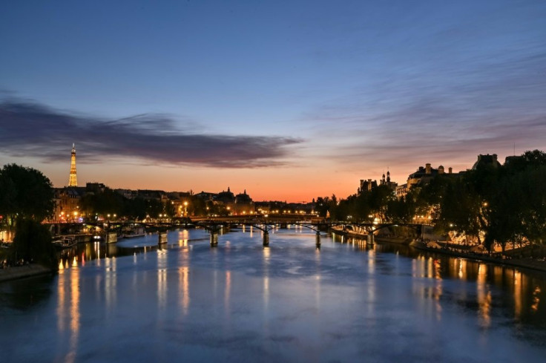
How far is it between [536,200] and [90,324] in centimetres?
4159

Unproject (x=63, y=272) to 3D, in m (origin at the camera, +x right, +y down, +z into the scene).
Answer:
(-19.79, 8.55, 52.97)

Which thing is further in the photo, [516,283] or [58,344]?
[516,283]

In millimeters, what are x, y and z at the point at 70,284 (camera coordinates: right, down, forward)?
(-16312, 8290, 45094)

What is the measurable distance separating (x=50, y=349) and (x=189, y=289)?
704 inches

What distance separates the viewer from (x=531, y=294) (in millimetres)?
40625

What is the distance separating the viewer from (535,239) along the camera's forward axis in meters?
53.4

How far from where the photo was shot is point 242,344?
27.3m

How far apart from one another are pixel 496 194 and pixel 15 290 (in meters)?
46.6

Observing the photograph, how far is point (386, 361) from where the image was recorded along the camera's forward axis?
2461 centimetres

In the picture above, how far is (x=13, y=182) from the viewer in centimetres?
6838

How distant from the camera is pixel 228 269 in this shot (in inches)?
2254

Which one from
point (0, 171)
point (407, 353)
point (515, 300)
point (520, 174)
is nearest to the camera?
point (407, 353)

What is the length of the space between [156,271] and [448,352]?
3491 centimetres

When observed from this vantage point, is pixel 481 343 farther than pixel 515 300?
No

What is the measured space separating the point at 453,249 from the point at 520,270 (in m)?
19.2

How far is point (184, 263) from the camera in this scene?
61969 mm

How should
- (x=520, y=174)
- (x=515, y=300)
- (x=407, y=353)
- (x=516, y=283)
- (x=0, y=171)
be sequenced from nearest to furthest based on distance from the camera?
(x=407, y=353)
(x=515, y=300)
(x=516, y=283)
(x=520, y=174)
(x=0, y=171)

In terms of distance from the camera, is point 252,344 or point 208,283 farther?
point 208,283

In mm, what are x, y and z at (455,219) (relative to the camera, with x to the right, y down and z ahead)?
(22292, 4612, 68375)

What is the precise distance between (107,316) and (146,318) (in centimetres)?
246

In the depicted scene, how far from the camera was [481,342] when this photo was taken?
91.5 ft

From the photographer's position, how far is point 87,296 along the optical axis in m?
39.8
